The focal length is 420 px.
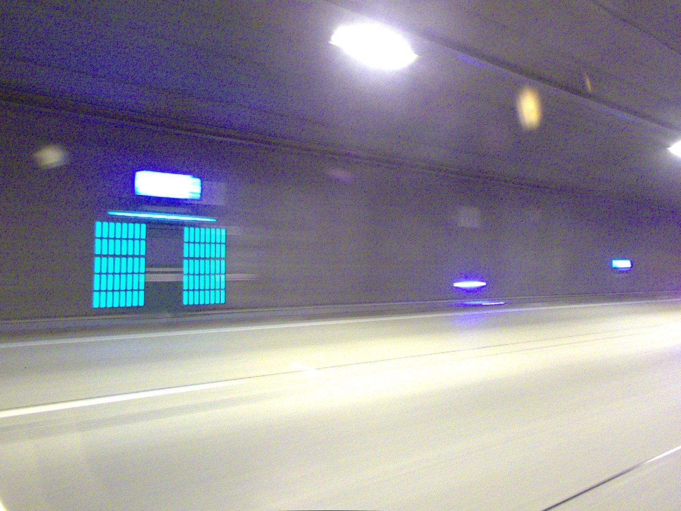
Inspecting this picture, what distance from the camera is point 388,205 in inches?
512

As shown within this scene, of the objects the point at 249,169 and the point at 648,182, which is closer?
the point at 249,169

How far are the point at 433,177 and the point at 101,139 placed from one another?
9.65 meters

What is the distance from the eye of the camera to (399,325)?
9051 mm

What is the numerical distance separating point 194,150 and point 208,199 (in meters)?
1.15

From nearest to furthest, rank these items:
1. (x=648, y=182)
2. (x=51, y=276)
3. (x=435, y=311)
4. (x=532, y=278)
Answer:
(x=51, y=276) < (x=435, y=311) < (x=532, y=278) < (x=648, y=182)

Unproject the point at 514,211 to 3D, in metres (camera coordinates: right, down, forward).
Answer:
(6.61, -1.59, 16.07)

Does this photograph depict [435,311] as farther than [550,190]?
No

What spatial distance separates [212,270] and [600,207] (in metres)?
17.5

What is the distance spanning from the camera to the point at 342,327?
342 inches

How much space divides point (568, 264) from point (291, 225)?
12805 mm

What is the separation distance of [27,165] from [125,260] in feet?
8.21

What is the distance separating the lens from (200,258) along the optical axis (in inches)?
390

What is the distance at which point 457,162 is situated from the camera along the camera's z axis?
1403cm

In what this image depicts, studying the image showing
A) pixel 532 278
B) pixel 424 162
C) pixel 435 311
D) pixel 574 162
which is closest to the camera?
pixel 435 311

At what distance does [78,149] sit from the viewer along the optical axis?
8.64 m

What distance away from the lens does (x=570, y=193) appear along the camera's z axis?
18.1 m

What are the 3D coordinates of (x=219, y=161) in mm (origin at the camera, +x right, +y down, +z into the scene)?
(-2967, -2218, 10225)

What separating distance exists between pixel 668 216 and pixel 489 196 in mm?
13895

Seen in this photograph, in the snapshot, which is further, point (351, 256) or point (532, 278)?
point (532, 278)

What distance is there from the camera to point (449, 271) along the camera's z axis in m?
14.2

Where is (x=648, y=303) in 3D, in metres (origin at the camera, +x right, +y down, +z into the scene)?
(10.79, 1.61, 14.89)

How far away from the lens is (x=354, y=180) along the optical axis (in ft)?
40.5
